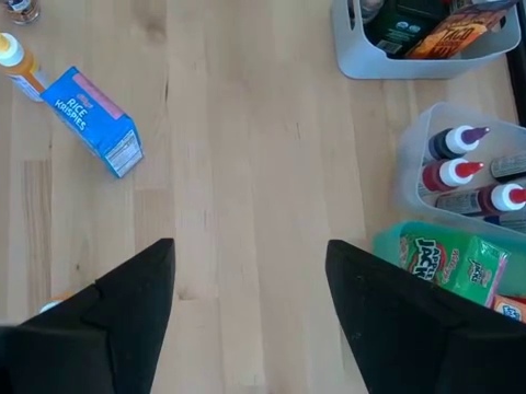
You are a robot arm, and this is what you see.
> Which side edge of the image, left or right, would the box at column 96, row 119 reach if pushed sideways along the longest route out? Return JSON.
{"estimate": "right"}
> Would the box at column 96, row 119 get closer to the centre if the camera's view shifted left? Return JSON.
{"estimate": "yes"}
